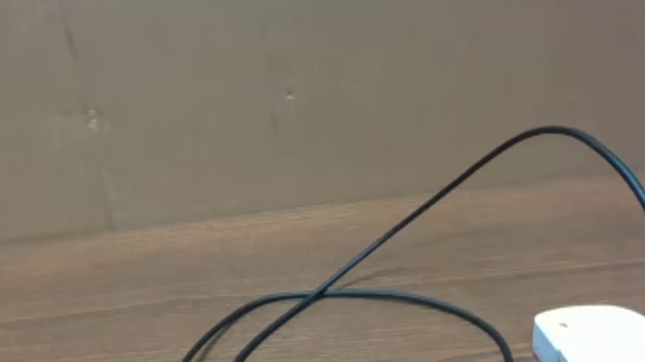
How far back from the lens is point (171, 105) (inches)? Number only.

23.3

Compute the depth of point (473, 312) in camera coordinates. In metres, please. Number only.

0.446

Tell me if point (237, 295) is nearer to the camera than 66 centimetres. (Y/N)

Y

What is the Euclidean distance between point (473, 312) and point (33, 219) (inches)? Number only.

17.2

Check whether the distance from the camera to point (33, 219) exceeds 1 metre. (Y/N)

N

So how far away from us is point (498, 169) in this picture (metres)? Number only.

0.645

